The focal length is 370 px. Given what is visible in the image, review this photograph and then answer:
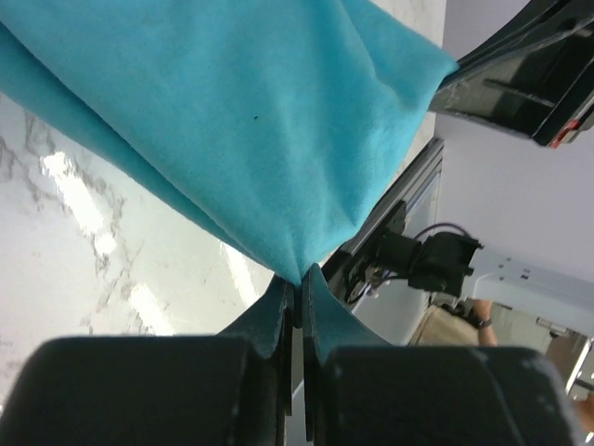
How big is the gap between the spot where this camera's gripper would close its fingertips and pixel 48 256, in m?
0.145

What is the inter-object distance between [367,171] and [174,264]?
0.582 feet

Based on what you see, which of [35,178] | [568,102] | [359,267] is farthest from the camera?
[359,267]

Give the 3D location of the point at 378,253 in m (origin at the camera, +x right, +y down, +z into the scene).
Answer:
(0.119, 0.045, 0.573)

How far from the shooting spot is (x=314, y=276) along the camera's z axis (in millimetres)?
123

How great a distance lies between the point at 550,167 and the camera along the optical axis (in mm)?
661

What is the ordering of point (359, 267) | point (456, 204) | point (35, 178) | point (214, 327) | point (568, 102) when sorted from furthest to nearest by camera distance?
point (456, 204)
point (359, 267)
point (214, 327)
point (568, 102)
point (35, 178)

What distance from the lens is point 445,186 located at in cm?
81.4

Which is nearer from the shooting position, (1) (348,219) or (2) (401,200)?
(1) (348,219)

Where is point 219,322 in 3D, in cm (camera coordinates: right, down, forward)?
(-7.6, 9.0, 33.3)

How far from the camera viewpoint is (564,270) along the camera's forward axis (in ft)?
2.490

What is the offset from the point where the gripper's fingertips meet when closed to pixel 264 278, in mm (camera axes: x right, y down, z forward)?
(-36, 36, 223)

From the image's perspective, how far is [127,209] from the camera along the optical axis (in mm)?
227

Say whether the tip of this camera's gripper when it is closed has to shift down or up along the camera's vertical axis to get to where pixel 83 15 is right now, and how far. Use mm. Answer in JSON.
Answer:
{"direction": "up", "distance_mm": 106}

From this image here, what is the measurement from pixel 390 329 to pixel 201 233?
2.166 ft

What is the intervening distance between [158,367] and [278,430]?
47 millimetres

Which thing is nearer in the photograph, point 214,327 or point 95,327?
point 95,327

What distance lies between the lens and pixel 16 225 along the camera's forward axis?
180 millimetres

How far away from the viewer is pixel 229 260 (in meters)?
0.320

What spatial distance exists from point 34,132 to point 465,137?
725 mm

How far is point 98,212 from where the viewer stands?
0.212 metres

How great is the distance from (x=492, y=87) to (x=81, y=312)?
0.284 metres

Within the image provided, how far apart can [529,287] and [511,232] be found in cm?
37.5

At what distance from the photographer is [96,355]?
0.033 meters

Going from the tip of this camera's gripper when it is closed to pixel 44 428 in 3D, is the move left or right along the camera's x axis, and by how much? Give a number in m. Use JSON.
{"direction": "left", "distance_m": 0.019}

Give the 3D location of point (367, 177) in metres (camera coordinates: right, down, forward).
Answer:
(0.027, -0.020, 0.153)

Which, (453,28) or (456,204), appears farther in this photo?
(456,204)
